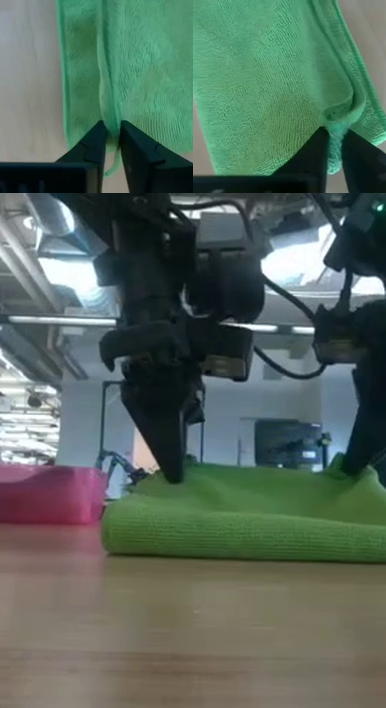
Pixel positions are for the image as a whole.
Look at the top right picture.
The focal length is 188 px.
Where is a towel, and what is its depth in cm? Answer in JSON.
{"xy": [262, 87], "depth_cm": 16.7}
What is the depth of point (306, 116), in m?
0.158
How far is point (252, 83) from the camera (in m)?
0.169
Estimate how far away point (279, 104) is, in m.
0.163
